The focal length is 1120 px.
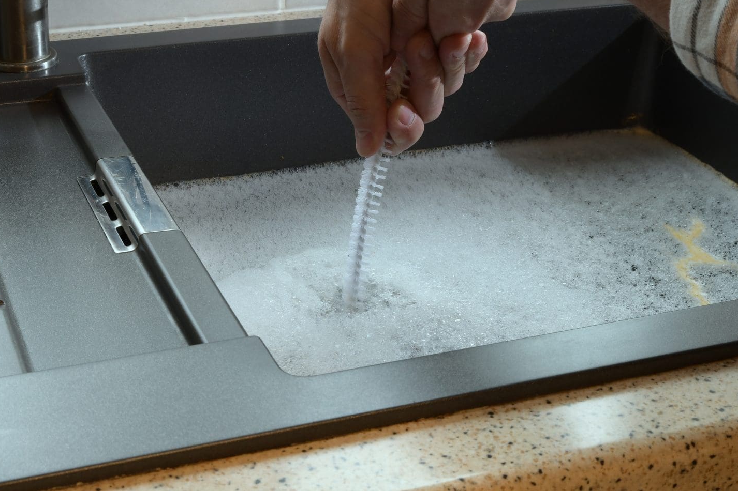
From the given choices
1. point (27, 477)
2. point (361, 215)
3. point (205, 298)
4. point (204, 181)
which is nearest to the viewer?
point (27, 477)

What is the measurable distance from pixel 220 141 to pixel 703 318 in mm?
545

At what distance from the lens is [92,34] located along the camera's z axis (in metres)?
1.04

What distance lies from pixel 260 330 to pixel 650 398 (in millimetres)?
364

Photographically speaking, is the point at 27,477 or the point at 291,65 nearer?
the point at 27,477

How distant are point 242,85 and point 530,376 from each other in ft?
1.85

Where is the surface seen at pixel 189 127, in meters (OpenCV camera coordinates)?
(-0.17, -0.11, 1.04)

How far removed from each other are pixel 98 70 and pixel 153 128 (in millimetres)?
75

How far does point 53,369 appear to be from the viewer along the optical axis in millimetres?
570

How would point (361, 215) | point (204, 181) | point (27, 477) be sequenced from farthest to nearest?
1. point (204, 181)
2. point (361, 215)
3. point (27, 477)

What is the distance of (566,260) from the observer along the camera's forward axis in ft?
3.27

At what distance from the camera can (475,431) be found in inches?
21.6

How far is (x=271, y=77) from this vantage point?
3.49ft

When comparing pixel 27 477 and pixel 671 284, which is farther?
pixel 671 284

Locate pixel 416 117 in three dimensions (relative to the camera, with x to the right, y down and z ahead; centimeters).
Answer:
(4, -10, 83)

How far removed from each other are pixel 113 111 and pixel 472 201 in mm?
349

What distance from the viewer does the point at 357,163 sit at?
3.71 feet

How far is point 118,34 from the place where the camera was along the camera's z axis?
3.39 feet

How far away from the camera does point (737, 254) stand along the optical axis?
104cm

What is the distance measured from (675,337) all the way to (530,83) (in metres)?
0.60

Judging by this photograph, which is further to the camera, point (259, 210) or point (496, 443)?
point (259, 210)

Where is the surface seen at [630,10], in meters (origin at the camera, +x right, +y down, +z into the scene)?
(0.27, -0.25, 1.18)

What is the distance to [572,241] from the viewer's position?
40.4 inches
